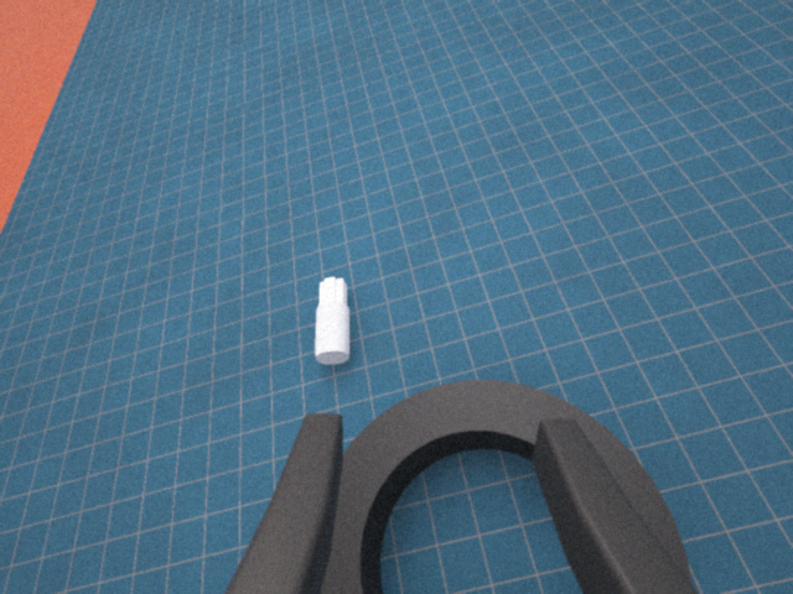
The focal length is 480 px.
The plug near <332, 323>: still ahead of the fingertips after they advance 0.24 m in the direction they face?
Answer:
Nope.
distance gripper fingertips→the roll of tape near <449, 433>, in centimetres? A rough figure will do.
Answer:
Close to 8 cm.
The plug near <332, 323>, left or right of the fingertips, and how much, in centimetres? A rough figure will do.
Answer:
It comes to 4 cm to the left.
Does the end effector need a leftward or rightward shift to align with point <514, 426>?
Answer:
From what I can see, right.
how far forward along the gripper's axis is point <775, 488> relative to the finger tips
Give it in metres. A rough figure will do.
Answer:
Roughly 0.05 m.
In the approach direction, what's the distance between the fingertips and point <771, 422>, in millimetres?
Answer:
Roughly 63 mm ahead of the tips.
